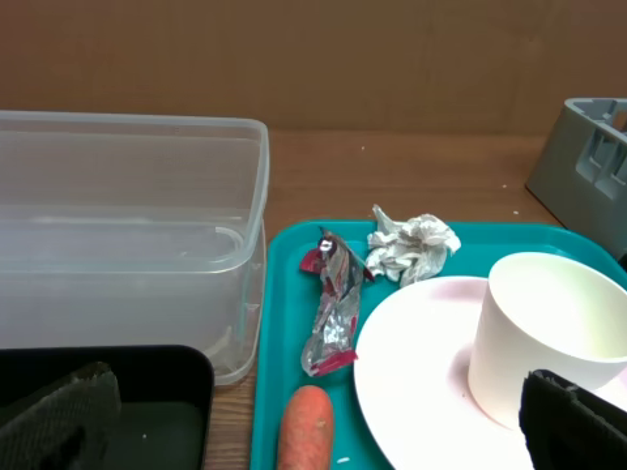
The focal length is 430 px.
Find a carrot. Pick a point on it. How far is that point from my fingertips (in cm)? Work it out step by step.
Where the fingertips would meet: pixel (317, 386), depth ≈ 9.5 cm
Carrot: pixel (307, 428), depth ≈ 22.1 cm
Forward = object depth - fingertip depth = 22.1 - 9.5 = 12.6 cm
Right of the fingertips ≈ -0.6 cm
Down from the fingertips ≈ 6.7 cm
Total distance = sqrt(forward^2 + right^2 + down^2) = sqrt(12.6^2 + (-0.6)^2 + 6.7^2) = 14.3 cm
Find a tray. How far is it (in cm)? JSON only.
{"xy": [493, 240], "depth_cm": 40.6}
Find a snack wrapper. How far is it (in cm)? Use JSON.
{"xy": [329, 260], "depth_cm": 29.8}
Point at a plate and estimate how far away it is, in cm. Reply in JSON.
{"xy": [434, 431], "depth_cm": 24.8}
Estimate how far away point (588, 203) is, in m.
0.41
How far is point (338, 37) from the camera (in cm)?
54.0
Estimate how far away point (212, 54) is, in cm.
54.4
